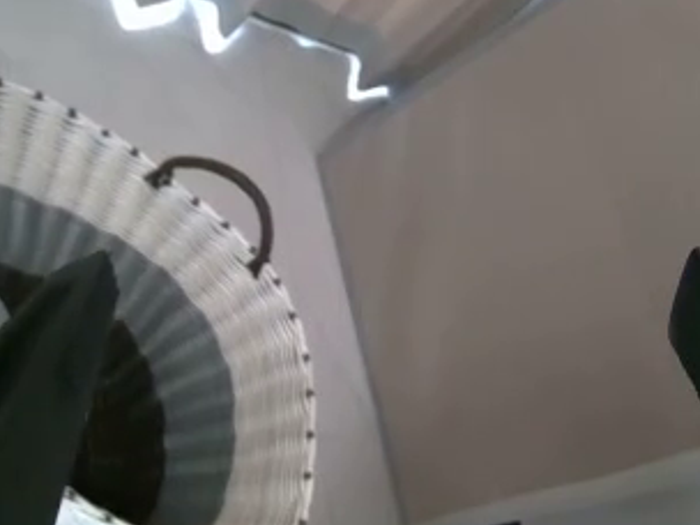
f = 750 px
Tell me: the surface at [150, 443] or the surface at [406, 434], which is nearer the camera?
the surface at [150, 443]

Estimate the distance from the camera to the surface at [417, 171]. In metres, please.
1.42 m

camera to the surface at [309, 93] distance pls
In metres, please.
1.68 m

